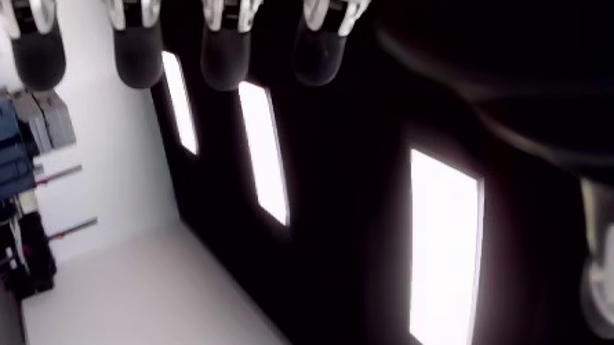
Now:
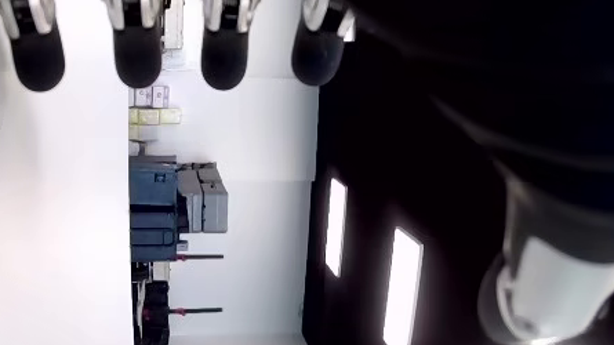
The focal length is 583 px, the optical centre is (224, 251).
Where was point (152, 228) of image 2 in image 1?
[3, 164]
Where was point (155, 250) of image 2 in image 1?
[14, 184]
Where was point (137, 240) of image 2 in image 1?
out of view
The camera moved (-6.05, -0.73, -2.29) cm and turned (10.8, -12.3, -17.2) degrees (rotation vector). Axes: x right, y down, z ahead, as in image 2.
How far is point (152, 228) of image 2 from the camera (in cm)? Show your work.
Match in image 1: (3, 164)
Lens distortion: too large to triangulate
Depth by eye ≈ 498.3 cm
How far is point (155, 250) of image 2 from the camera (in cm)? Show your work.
Match in image 1: (14, 184)
Lens distortion: too large to triangulate
Depth by eye ≈ 504.3 cm
